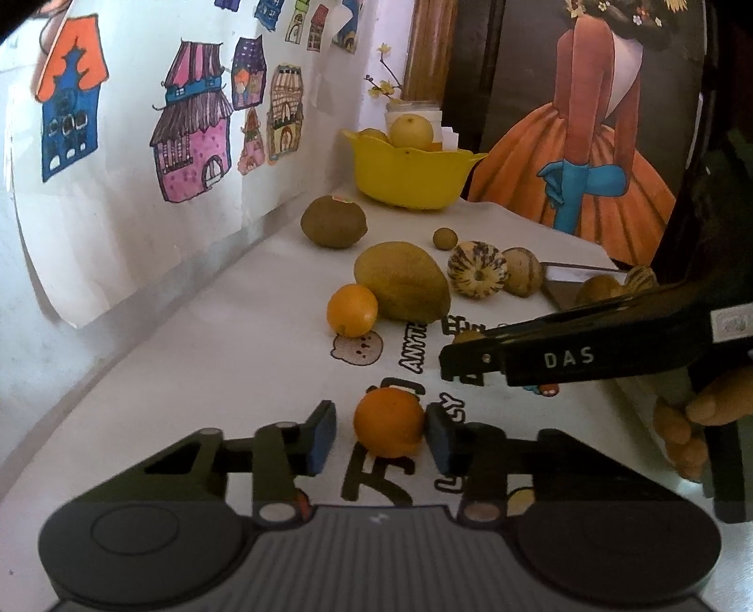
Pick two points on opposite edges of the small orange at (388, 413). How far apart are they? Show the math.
Physical size ≈ 3.4 cm
Edge pixels: (385, 458), (391, 385)
Apparent size = √((391 - 385)² + (458 - 385)²) = 73 px
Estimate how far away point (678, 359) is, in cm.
8.5
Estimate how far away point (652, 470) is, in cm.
15.9
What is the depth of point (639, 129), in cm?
59.8
